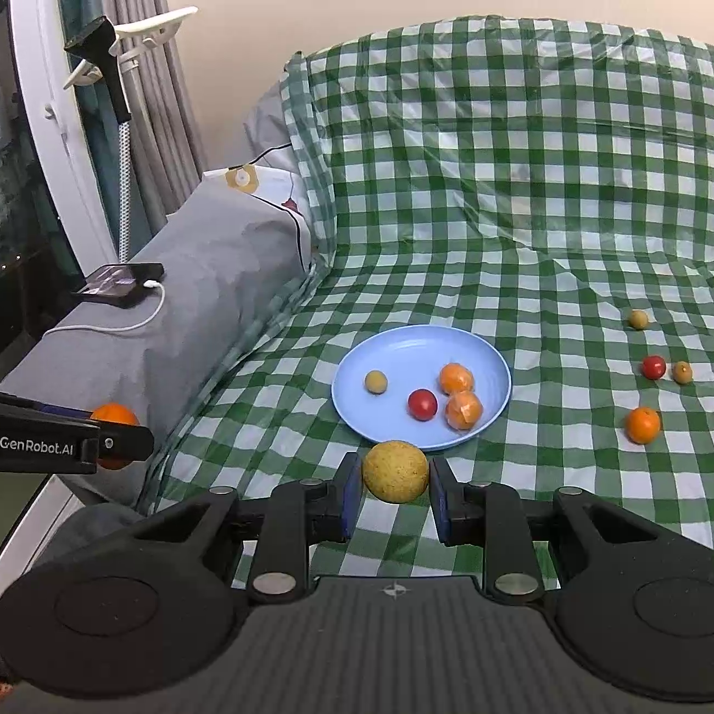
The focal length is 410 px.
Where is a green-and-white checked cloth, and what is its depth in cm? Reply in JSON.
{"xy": [520, 184], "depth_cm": 62.7}
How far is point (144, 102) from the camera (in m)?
0.639
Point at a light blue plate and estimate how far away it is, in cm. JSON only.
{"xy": [410, 355], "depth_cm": 51.0}
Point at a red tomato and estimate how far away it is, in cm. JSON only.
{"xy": [422, 402], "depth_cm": 42.6}
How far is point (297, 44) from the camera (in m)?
0.717
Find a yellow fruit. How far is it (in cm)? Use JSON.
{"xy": [395, 467], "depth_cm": 13.3}
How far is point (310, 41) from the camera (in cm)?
70.6
